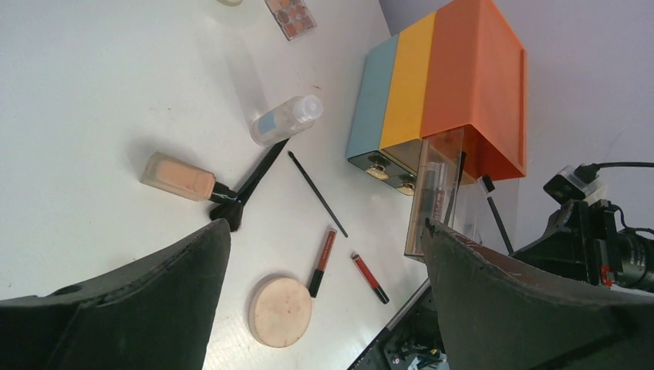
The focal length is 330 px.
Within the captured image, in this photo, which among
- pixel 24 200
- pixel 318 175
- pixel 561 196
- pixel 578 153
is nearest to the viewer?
pixel 24 200

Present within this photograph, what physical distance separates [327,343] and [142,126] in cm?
37.6

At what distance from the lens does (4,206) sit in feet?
0.927

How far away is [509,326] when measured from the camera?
0.076 meters

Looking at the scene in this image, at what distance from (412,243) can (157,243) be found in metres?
0.286

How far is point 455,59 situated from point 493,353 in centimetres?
43.7

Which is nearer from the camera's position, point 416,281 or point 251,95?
point 251,95

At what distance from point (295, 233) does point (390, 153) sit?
0.604 ft

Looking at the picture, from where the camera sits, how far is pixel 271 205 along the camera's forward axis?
45.1 cm

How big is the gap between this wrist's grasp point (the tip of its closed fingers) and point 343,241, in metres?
0.384

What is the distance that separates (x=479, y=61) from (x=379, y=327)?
16.99 inches

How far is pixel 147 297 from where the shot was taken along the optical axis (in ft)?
0.265

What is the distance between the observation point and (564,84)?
1.862ft

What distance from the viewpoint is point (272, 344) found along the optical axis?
412mm

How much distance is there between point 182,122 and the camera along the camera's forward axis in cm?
38.9

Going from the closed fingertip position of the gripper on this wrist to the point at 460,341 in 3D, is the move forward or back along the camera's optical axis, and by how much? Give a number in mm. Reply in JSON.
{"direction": "back", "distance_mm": 44}

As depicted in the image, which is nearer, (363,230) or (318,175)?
(318,175)

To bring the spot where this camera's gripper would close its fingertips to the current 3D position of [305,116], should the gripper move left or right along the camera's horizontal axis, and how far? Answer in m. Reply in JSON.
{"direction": "left", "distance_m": 0.024}

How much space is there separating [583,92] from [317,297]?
556mm

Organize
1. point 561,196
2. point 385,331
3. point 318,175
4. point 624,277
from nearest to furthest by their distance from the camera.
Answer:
point 624,277 → point 561,196 → point 318,175 → point 385,331

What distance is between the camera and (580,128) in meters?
0.578

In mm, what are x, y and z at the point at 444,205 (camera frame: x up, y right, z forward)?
(-25, 150, 429)

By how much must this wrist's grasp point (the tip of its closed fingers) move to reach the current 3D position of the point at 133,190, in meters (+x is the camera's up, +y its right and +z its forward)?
(0.014, -0.205, 0.197)

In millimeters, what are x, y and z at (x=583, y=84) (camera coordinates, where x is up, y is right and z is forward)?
(172, 428, 552)

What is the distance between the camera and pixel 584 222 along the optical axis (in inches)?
13.93

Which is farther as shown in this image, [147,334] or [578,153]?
[578,153]

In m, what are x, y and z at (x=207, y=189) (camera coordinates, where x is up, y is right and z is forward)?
(-0.003, -0.134, 0.368)
